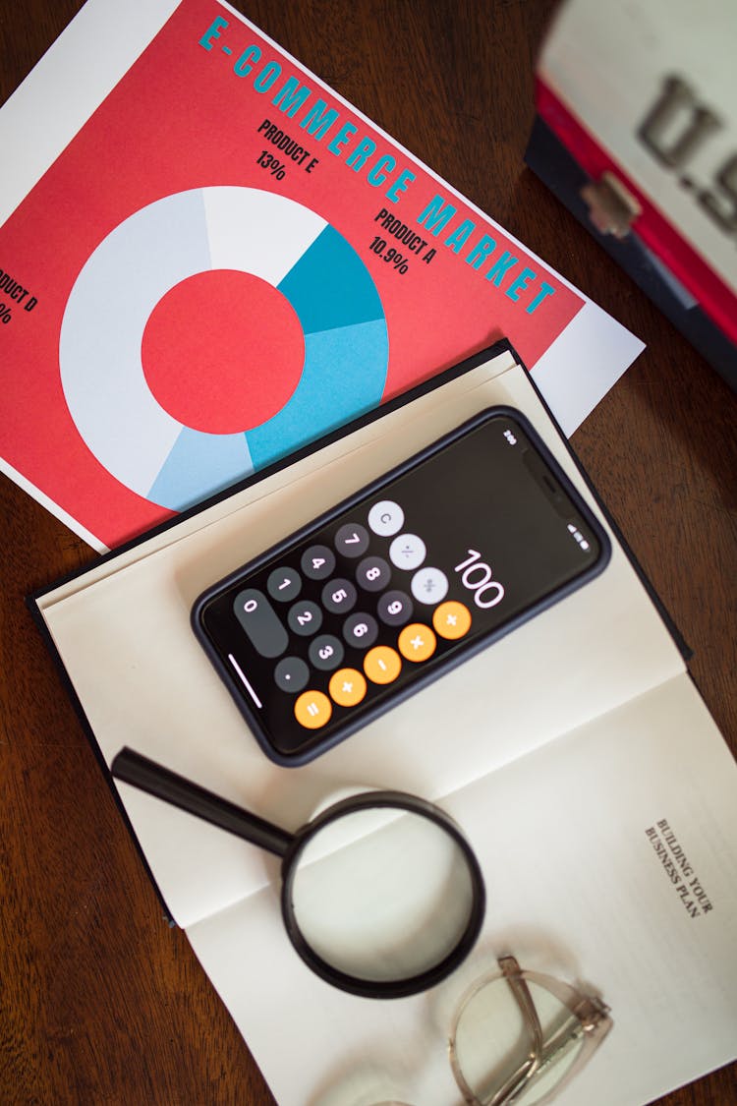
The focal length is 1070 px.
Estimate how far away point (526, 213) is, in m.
0.412
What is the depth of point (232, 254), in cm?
42.5
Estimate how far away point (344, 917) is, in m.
0.394
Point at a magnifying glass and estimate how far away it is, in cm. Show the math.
Location: (356, 882)
Opposite edges: (117, 755), (472, 941)
Apparent span = √((472 − 117)² + (941 − 755)²) = 401 px
Actual span ≈ 14.6 cm
Depth = focal length × actual span / apparent span = 1070 × 14.6 / 401 = 39.0 cm
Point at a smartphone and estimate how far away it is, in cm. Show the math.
Location: (398, 586)
Opposite edges: (232, 692), (564, 477)
Apparent span = √((564 − 232)² + (692 − 477)²) = 396 px
Actual span ≈ 14.8 cm
Depth = focal length × actual span / apparent span = 1070 × 14.8 / 396 = 40.0 cm
